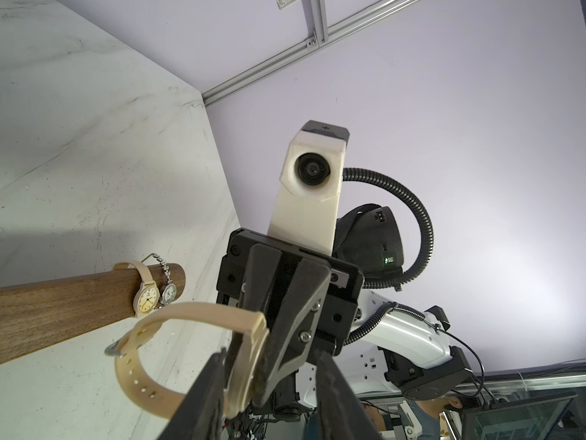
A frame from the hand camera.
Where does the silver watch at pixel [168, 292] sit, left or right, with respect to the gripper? left
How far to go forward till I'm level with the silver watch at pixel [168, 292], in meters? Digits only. 0.193
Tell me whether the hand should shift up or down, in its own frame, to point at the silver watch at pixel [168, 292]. down
